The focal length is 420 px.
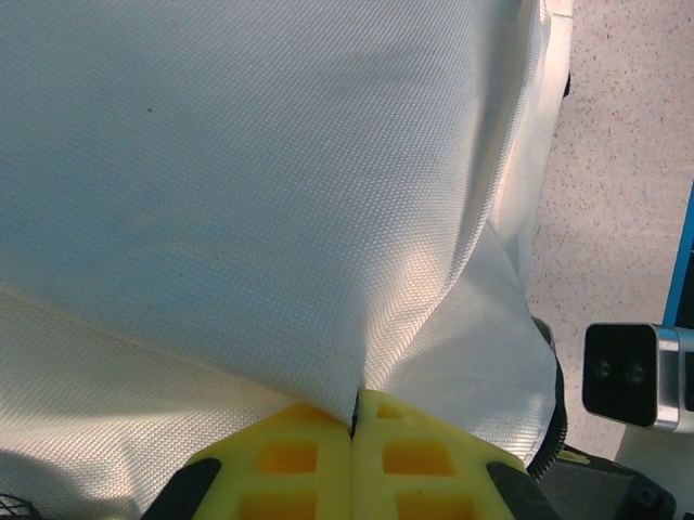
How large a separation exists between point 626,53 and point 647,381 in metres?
0.350

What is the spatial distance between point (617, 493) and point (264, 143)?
6.03 inches

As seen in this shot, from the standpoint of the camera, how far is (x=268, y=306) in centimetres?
8.2

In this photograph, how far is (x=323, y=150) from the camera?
0.100 metres

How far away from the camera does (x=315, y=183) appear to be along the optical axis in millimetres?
96

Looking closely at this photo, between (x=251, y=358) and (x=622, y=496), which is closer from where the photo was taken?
(x=251, y=358)

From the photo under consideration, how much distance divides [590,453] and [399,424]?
52.1 centimetres

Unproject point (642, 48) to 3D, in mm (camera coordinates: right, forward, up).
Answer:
(280, 395, 200)

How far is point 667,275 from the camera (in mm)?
510

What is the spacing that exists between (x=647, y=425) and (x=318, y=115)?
0.167 metres

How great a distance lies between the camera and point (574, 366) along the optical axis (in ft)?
1.388

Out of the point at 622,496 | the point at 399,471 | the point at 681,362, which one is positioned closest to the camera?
the point at 399,471

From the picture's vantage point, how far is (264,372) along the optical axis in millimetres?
80

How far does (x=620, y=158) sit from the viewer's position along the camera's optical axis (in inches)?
16.05

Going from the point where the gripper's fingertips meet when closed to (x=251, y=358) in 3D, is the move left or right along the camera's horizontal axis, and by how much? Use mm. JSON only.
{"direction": "left", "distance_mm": 19}

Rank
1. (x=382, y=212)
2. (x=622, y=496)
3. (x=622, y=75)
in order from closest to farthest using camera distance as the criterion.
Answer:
(x=382, y=212), (x=622, y=496), (x=622, y=75)

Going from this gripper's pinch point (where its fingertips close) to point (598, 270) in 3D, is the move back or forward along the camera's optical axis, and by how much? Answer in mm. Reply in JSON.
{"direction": "forward", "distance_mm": 325}

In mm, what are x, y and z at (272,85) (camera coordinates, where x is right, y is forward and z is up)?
(-19, 105, 44)

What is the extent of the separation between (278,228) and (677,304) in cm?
64.5

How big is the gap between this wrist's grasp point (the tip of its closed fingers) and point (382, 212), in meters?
0.045

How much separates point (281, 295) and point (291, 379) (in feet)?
0.054

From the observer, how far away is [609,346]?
0.187m

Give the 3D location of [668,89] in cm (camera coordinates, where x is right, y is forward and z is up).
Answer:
(33.5, 43.5, 17.7)

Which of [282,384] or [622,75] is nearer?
[282,384]

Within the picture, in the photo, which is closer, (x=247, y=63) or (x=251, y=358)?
(x=251, y=358)

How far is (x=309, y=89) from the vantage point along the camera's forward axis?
0.107 meters

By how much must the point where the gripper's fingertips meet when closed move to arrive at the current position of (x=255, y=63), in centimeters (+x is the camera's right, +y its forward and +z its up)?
(-2.5, 1.3, 8.4)
